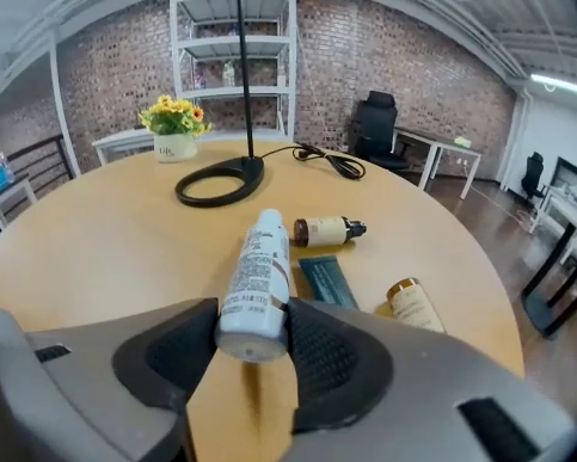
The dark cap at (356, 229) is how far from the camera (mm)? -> Roughly 199 mm
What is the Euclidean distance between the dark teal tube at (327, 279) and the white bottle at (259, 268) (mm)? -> Roughly 70 mm
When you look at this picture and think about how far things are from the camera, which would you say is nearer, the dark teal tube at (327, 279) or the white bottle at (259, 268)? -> The white bottle
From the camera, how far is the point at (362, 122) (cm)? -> Roughly 182.5 cm
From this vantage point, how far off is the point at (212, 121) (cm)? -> Roughly 177.9 cm
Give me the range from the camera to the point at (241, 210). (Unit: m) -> Roughly 0.251 m
